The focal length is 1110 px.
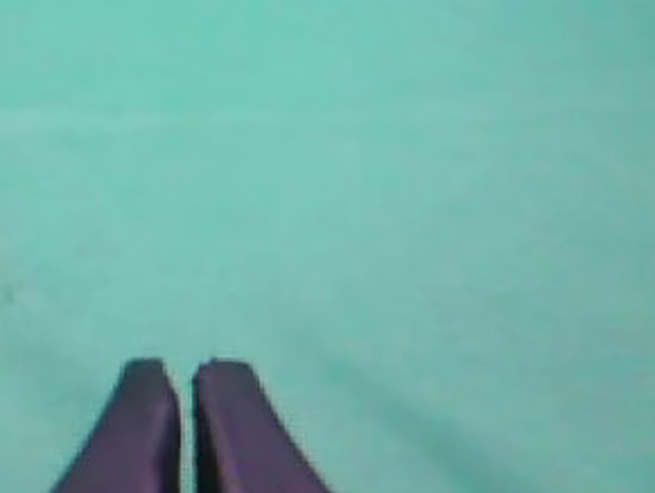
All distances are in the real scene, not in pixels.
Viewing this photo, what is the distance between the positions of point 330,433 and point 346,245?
0.235 feet

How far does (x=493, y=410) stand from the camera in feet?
1.008

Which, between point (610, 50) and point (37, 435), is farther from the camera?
point (610, 50)

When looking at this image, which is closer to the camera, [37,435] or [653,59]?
[37,435]

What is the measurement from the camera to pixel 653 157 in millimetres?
384

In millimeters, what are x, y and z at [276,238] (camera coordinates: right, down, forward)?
(-16, -2, 354)

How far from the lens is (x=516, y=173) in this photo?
0.378 m

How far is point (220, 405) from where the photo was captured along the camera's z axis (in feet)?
0.342

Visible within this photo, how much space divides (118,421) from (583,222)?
0.280 meters

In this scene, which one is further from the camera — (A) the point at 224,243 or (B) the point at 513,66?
(B) the point at 513,66

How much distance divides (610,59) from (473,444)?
18.7 cm

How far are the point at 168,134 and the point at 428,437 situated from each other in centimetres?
15.2

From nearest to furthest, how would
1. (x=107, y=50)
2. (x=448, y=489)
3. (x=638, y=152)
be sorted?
1. (x=448, y=489)
2. (x=638, y=152)
3. (x=107, y=50)

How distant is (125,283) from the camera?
33.9cm

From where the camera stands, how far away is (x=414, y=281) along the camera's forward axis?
0.342 metres

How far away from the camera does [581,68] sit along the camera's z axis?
1.382ft

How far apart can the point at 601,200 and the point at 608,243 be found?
19 millimetres

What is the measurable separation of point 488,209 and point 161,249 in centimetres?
10.5

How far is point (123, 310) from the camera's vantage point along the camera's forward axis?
0.331 m

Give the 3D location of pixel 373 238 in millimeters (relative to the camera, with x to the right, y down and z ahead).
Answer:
(14, -3, 354)

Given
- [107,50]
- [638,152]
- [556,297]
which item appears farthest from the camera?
[107,50]

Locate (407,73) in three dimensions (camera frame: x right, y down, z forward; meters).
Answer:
(0.030, -0.065, 0.421)

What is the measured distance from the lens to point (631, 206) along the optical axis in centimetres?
36.6
